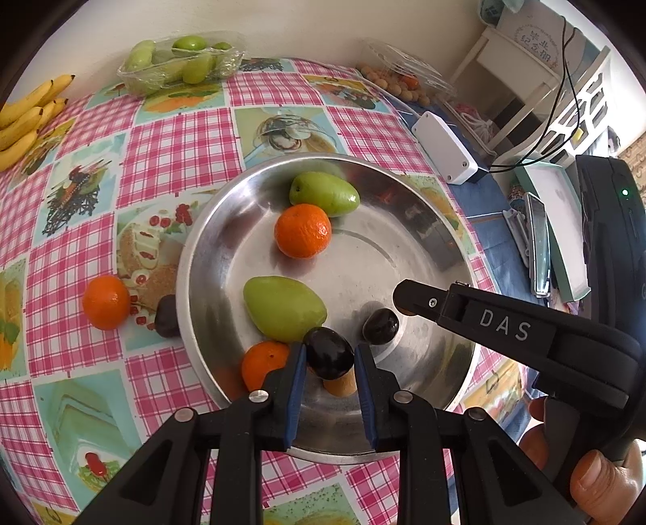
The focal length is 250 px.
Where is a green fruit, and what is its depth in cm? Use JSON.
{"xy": [324, 194], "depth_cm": 17.9}
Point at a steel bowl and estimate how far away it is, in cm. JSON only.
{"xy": [194, 258], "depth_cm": 13.5}
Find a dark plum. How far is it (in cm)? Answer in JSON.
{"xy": [327, 352], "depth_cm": 11.7}
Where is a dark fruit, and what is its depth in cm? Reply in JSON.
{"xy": [166, 316], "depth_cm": 12.9}
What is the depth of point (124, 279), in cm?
14.1
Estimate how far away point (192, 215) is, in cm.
17.3
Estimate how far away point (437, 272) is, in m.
0.222
